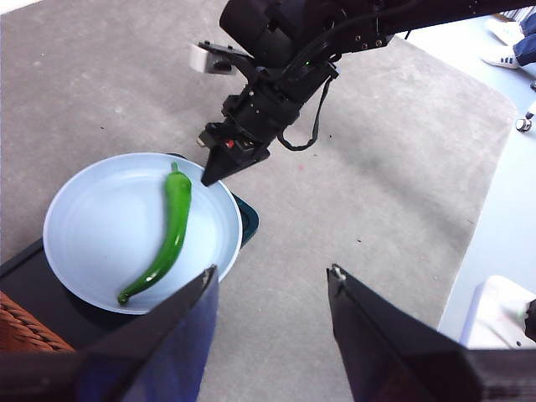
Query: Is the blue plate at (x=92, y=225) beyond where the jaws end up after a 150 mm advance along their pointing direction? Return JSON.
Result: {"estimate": true}
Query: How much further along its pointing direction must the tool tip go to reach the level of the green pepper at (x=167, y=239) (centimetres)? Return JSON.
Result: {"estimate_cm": 25.7}
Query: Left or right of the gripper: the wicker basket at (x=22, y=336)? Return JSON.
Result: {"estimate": "left"}
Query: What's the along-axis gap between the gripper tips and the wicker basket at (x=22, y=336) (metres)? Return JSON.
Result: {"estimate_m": 0.130}
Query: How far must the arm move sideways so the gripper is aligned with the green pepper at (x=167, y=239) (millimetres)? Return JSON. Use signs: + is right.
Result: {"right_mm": -115}
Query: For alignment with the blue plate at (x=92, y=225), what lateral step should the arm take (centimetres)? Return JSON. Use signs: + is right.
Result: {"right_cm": -19.9}
